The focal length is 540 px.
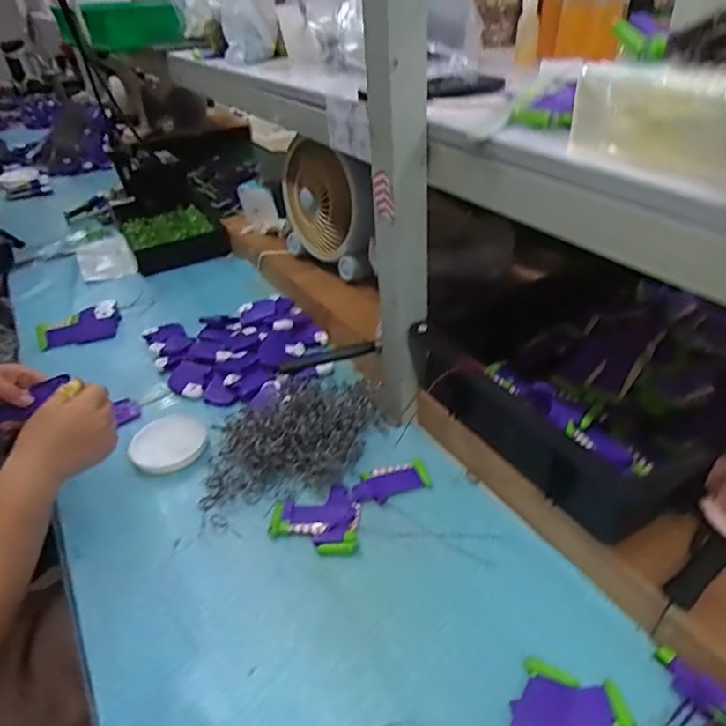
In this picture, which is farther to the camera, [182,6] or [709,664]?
[182,6]

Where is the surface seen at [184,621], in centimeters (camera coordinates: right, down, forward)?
(-16.7, 24.4, 51.2)

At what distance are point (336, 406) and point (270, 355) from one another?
0.178 meters

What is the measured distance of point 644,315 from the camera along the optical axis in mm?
666

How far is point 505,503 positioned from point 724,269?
1.399ft

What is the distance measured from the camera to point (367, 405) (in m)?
0.704

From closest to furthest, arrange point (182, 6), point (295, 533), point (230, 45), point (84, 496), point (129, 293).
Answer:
point (295, 533), point (84, 496), point (230, 45), point (129, 293), point (182, 6)

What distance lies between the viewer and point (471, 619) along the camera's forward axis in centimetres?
48.2

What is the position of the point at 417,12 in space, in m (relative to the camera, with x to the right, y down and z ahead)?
(0.045, -0.287, 0.455)

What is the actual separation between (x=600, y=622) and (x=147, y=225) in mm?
1201

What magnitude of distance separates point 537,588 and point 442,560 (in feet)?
0.309

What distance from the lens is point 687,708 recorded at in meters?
0.401

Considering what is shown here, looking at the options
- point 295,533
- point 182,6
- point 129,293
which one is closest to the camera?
point 295,533

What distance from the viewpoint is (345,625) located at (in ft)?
1.626

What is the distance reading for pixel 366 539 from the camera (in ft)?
1.853

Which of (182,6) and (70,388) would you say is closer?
(70,388)

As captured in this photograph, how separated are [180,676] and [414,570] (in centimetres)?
22.7

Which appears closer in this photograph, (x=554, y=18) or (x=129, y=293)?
(x=554, y=18)

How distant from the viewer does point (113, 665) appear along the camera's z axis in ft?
1.580

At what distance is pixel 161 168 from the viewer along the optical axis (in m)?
1.280

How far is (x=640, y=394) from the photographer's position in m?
0.566

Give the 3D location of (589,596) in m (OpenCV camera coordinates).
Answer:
(0.211, 0.217, 0.489)

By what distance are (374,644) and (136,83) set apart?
1.899 meters
